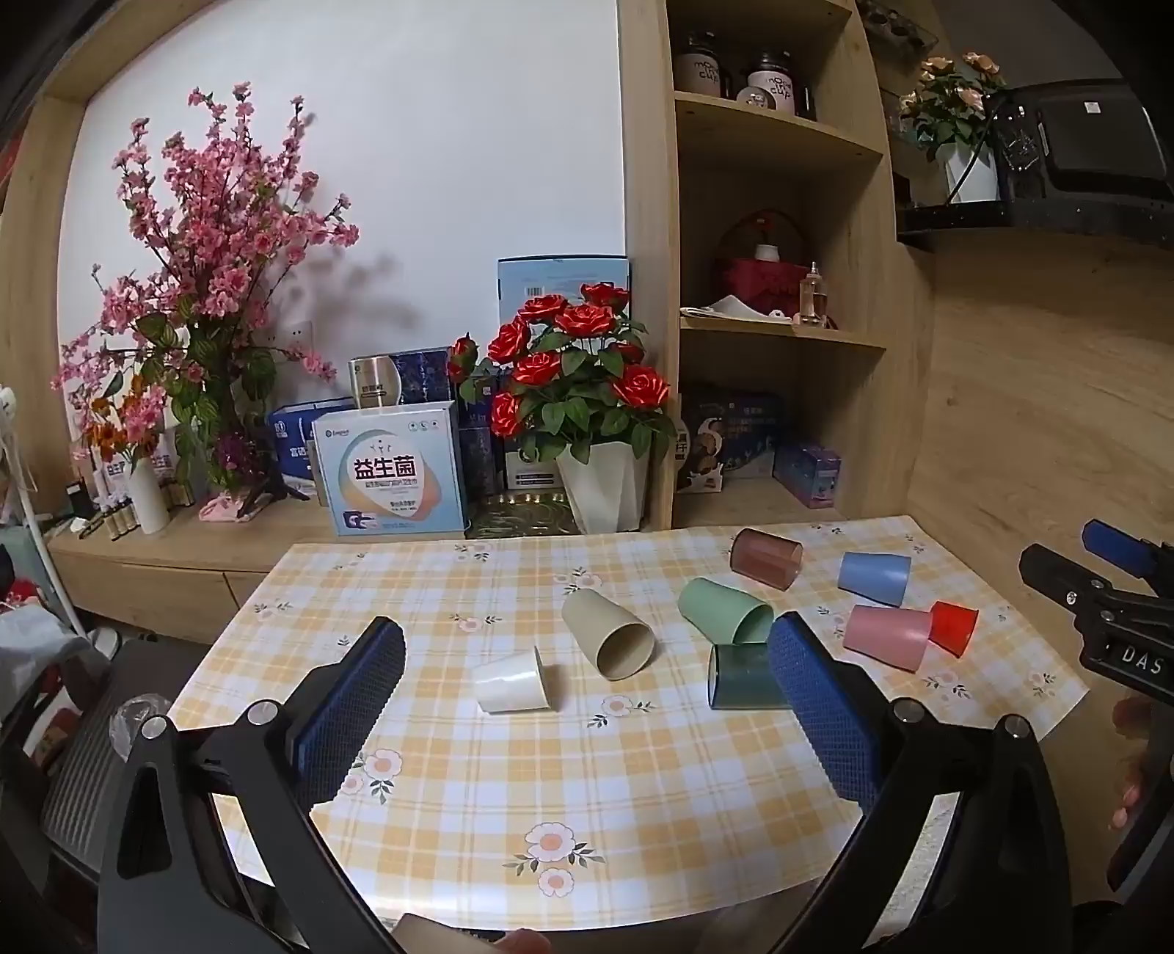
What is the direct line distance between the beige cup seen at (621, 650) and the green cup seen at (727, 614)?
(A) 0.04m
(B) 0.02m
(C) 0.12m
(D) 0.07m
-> C
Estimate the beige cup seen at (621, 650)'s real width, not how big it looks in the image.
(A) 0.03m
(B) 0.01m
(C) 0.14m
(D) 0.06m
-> D
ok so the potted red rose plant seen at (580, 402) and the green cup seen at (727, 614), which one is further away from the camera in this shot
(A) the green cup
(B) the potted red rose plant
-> B
